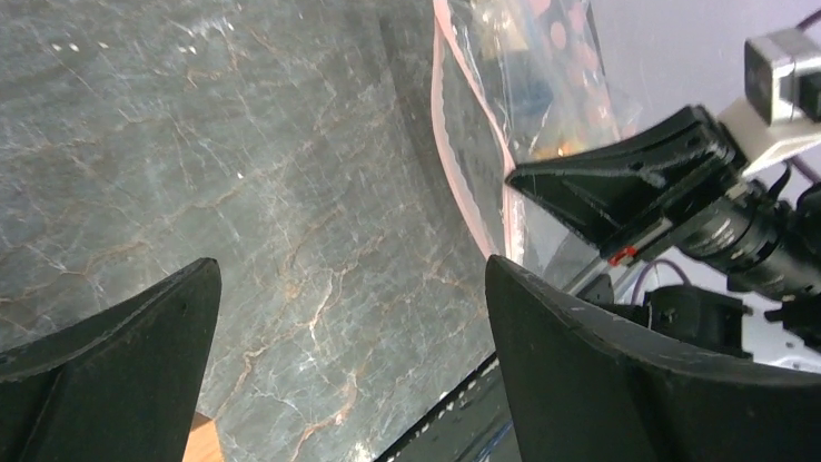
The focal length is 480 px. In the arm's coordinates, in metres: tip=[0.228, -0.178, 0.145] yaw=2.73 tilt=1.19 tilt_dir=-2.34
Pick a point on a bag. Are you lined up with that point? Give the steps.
Bag: pixel (523, 62)
Spot straight below the gripper: (178, 278)
Error right in the picture ≈ 0.324 m
Error up in the picture ≈ 0.216 m
Picture right, in the arm's axes = (cos(yaw), sin(yaw)) = (cos(2.73), sin(2.73)) = (-0.916, 0.400)
Picture up, in the arm's axes = (-sin(yaw), cos(yaw)) = (-0.400, -0.916)
Move = error right × picture right + error up × picture up = 0.324 × (-0.916, 0.400) + 0.216 × (-0.400, -0.916) = (-0.383, -0.068) m
New position = tip + move = (0.228, -0.178) + (-0.383, -0.068) = (-0.155, -0.246) m
Distance to move = √((-0.383)² + (-0.068)²) = 0.389 m
Lined up (within 0.02 m)? 0.389 ≥ 0.02, so no
